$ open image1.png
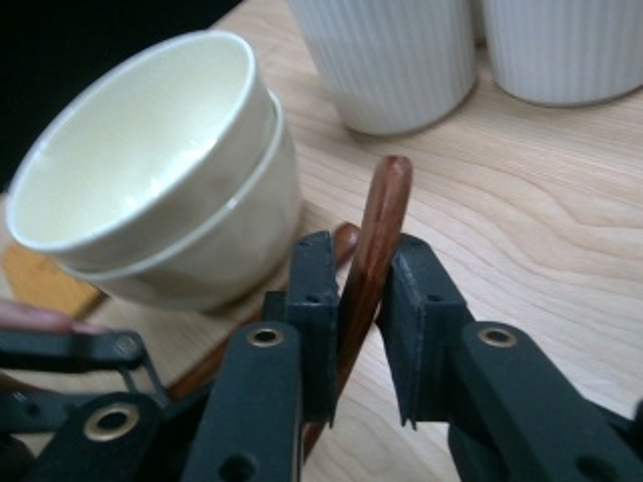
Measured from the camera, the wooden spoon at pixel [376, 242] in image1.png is 9 centimetres away.
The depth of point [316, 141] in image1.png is 27 centimetres.
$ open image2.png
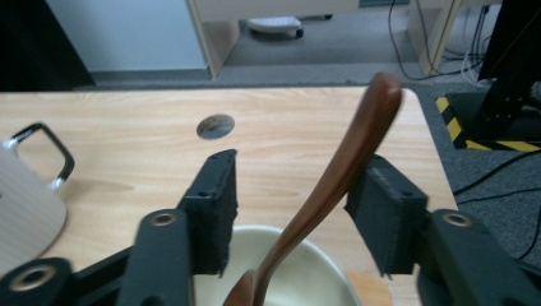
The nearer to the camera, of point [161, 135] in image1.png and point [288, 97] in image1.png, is point [161, 135] in image1.png.
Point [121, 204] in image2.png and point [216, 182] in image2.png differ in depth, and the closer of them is point [216, 182] in image2.png.
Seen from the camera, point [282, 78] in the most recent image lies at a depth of 150 centimetres.
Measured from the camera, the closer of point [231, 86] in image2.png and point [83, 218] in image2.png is point [83, 218] in image2.png.
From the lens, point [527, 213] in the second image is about 84 centimetres away.
